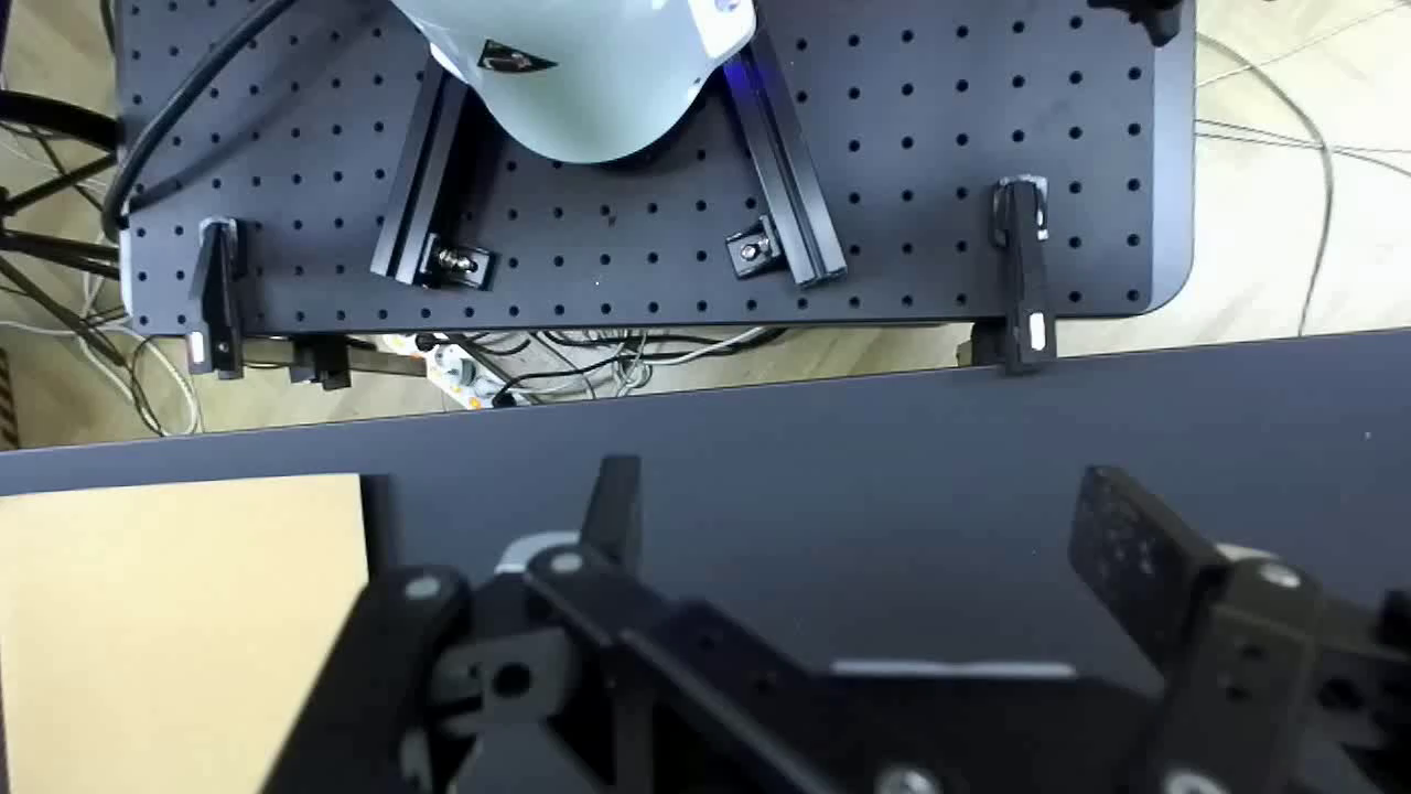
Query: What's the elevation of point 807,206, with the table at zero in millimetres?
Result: 20 mm
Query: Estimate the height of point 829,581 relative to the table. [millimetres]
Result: 0 mm
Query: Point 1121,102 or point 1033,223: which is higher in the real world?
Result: Point 1033,223
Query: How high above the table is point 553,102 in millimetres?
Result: 89 mm
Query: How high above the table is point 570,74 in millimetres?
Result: 108 mm
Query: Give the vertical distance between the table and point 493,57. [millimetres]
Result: 134 mm
